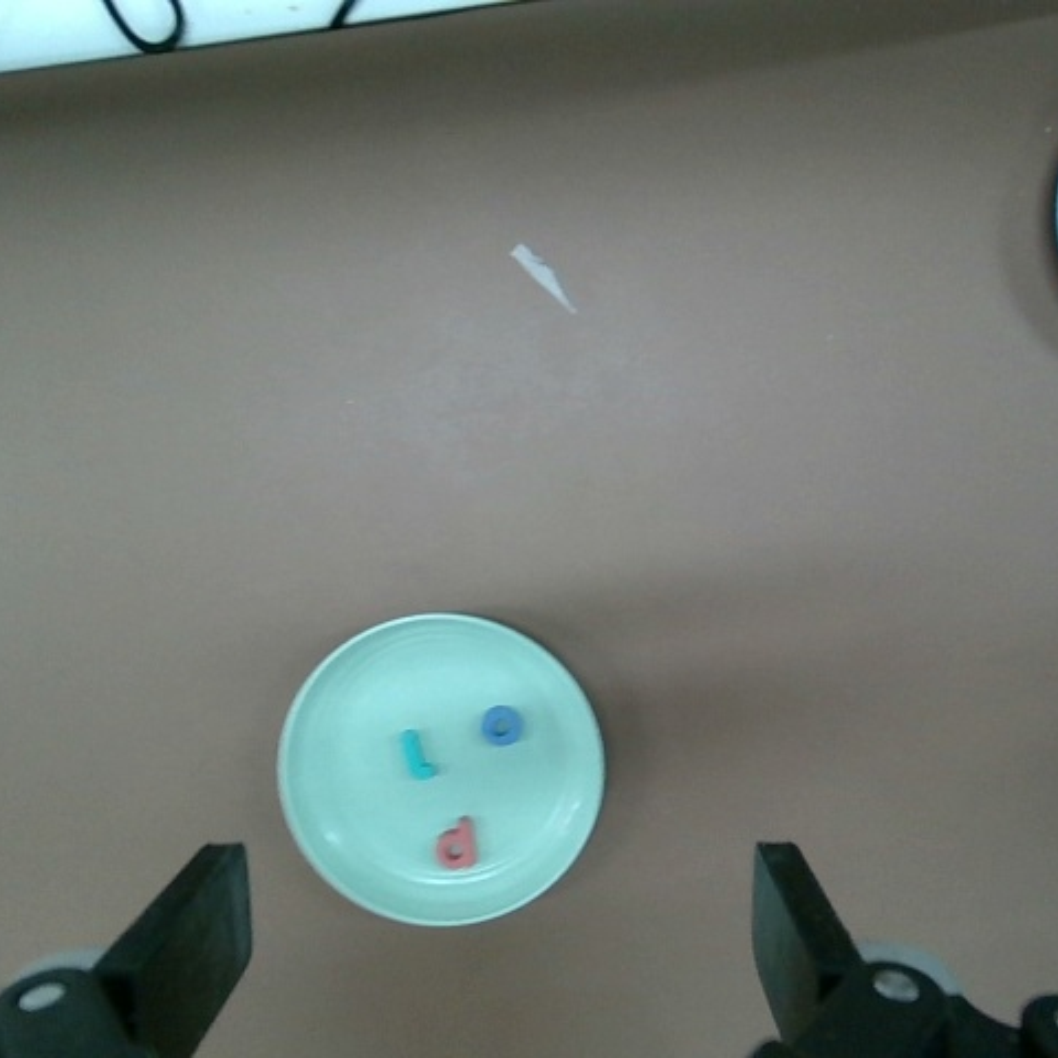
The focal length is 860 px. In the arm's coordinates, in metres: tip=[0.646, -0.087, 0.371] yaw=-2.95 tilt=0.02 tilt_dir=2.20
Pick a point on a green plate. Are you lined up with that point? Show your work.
Green plate: pixel (391, 710)
Where the gripper would land: (538, 575)
Offset right in the picture ≈ -0.094 m
Offset up in the picture ≈ -0.083 m
Picture right, in the arm's axes = (cos(yaw), sin(yaw)) = (cos(-2.95), sin(-2.95)) = (-0.982, -0.190)
Picture up, in the arm's axes = (-sin(yaw), cos(yaw)) = (0.190, -0.982)
Move = offset right × picture right + offset up × picture up = -0.094 × (-0.982, -0.190) + (-0.083) × (0.190, -0.982) = (0.077, 0.099) m
New position = tip + move = (0.646, -0.087) + (0.077, 0.099) = (0.723, 0.012) m
Length of the move = √(0.077² + 0.099²) = 0.125 m
Lined up (within 0.02 m)? 0.125 ≥ 0.02, so no
